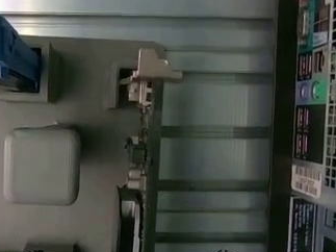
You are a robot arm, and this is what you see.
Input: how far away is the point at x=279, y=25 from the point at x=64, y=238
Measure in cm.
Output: 21.3
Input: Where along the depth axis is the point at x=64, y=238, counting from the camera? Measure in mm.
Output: 287
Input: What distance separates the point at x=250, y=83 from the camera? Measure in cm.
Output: 31.1
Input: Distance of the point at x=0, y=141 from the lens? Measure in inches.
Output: 10.9
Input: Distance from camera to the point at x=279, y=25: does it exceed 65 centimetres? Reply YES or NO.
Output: NO
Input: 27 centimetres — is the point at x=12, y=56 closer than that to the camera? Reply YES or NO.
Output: YES
